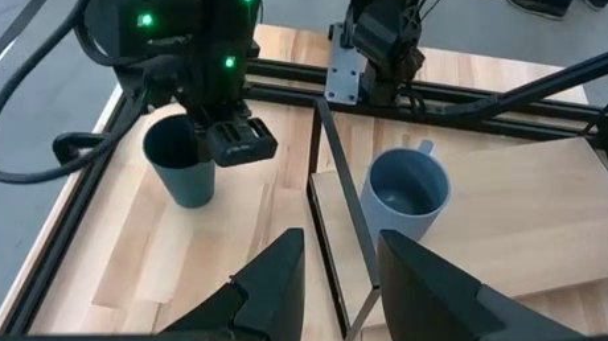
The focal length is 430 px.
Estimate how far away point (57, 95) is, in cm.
174.0
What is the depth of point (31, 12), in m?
2.01
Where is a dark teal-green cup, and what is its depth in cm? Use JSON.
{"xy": [187, 173], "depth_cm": 47.5}
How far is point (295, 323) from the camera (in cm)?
8.3
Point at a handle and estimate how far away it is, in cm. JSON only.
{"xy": [427, 146], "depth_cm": 48.2}
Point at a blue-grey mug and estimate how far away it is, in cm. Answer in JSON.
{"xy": [403, 198], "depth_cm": 50.6}
